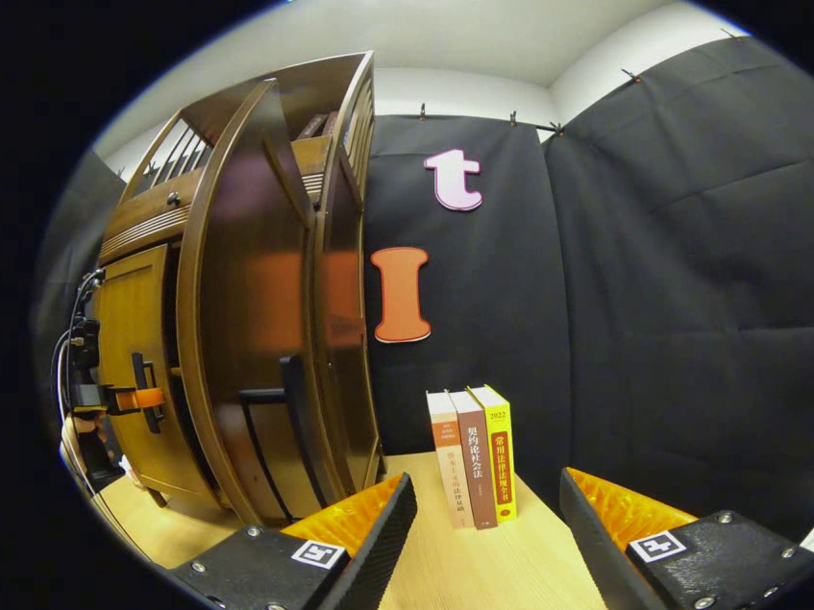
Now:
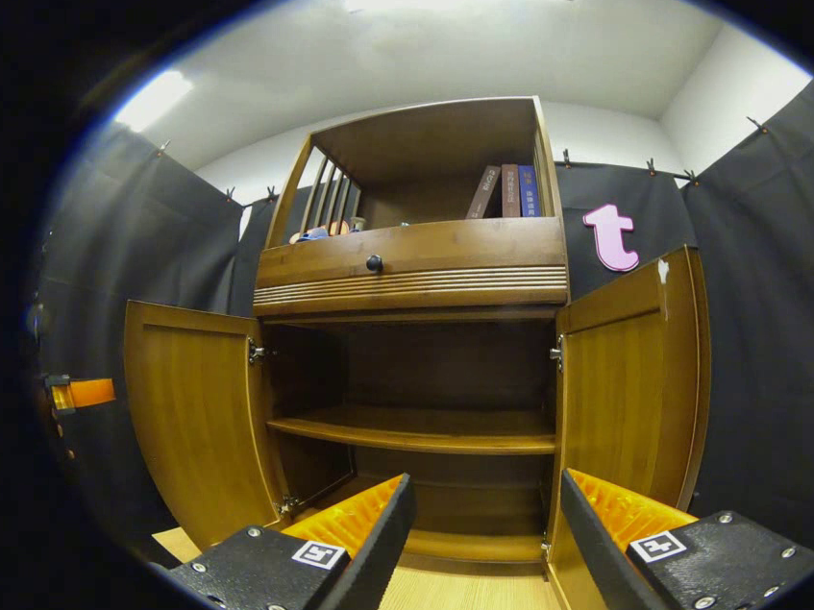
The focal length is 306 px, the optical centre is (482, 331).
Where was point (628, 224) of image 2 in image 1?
[473, 167]
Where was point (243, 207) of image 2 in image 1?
[127, 181]
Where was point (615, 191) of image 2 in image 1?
[466, 139]
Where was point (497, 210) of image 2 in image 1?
hidden
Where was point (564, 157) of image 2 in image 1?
[421, 110]
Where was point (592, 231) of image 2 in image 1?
[432, 173]
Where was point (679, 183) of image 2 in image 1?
[543, 134]
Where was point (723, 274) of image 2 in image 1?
[577, 215]
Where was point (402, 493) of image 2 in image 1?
on the gripper
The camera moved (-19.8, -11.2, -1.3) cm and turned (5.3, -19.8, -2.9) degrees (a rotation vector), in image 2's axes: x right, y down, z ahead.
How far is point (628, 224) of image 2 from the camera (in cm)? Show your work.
Same point in image 1: (473, 167)
Lens distortion: too large to triangulate
Estimated depth ≈ 94.4 cm
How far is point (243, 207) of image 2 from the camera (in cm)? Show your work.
Same point in image 1: (127, 181)
Lens distortion: too large to triangulate
Estimated depth ≈ 88.8 cm
